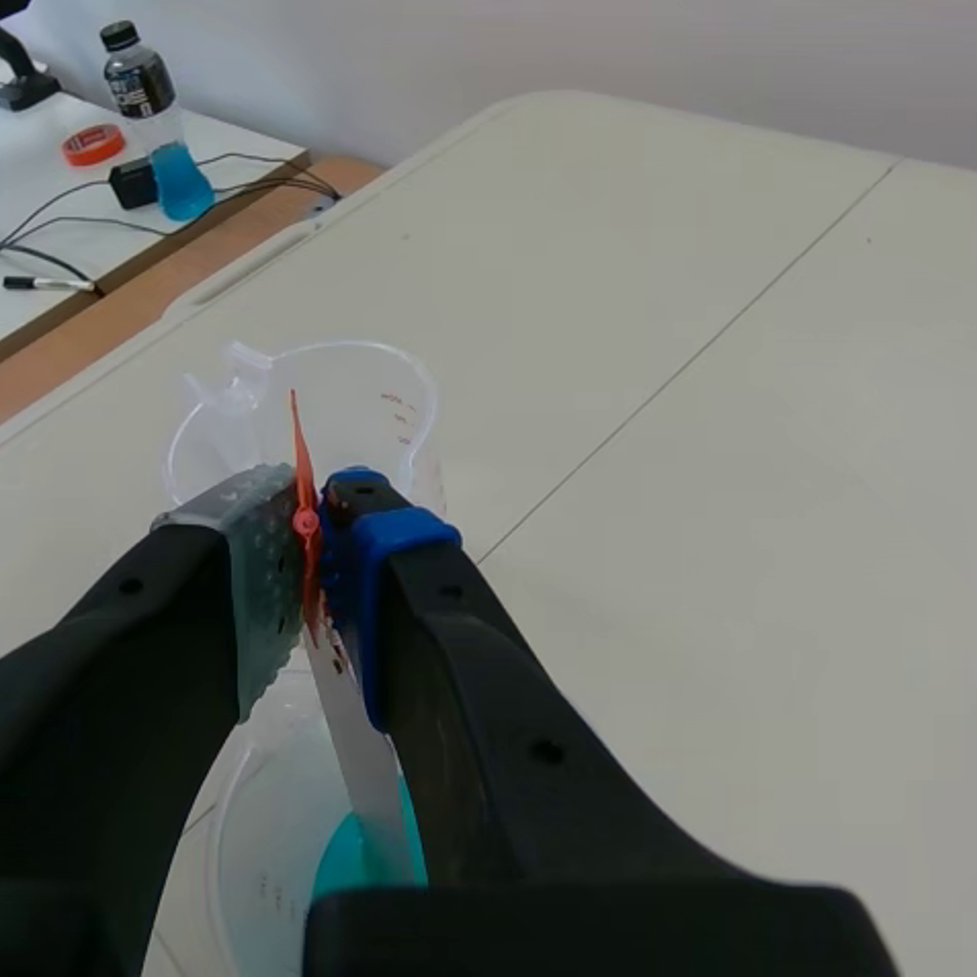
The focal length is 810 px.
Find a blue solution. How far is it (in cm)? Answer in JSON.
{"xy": [187, 197], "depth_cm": 102.4}
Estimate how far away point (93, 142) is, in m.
1.235
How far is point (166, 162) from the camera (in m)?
0.998
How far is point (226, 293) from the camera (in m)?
0.483
